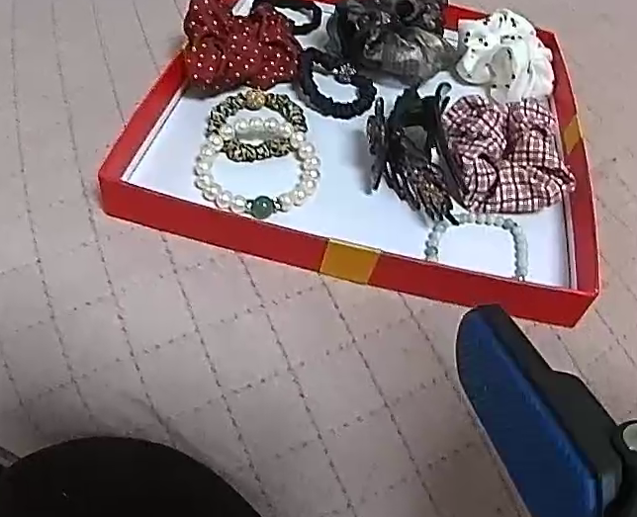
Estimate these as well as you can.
The z-distance from the camera to the point at [573, 412] is 83 millimetres.
The distance between the lens and the point at [274, 192] is 331 millimetres.
The distance separating the point at [271, 73] and the point at [300, 273] is roughly 150 millimetres.
